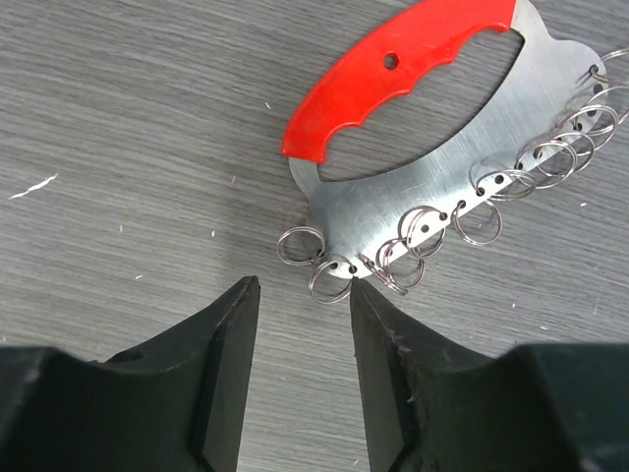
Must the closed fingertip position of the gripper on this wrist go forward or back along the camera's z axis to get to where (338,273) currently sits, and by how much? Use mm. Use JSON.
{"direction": "forward", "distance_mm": 36}

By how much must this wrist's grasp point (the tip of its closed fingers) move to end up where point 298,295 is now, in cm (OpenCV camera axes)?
(-0.3, 0.9, 3.8)

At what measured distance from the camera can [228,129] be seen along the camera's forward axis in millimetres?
169

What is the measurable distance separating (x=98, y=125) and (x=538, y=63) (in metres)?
0.193

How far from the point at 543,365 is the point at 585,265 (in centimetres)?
19.1

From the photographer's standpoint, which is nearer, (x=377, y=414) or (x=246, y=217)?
(x=377, y=414)

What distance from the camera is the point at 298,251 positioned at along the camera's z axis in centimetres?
18.3

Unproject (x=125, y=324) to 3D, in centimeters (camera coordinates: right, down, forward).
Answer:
(-9.1, 4.2, 18.9)

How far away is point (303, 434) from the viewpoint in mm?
206

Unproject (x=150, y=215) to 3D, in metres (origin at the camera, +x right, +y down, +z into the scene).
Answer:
(-0.073, -0.011, 0.177)

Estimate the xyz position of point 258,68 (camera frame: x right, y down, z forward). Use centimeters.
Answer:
(-2.1, -7.3, 16.4)

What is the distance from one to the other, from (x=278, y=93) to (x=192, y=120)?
4.0cm

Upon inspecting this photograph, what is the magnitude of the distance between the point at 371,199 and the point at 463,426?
5.21 inches

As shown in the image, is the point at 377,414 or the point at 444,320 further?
the point at 444,320

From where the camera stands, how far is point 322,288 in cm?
18.7

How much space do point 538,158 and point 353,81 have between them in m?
0.091

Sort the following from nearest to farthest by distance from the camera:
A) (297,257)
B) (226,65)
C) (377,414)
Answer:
1. (377,414)
2. (226,65)
3. (297,257)

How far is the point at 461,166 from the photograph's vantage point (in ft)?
0.572

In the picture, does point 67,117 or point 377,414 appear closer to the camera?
point 377,414

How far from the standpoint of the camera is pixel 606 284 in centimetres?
19.0

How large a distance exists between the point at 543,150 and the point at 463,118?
40 millimetres

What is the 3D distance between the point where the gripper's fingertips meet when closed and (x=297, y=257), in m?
0.036

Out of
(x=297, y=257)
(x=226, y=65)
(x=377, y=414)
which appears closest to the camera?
(x=377, y=414)

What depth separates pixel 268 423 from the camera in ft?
0.669

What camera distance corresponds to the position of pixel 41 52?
16.1cm

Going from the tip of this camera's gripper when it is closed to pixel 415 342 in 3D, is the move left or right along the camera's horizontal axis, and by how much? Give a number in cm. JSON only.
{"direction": "right", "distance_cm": 2.5}

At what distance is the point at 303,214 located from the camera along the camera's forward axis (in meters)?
0.179
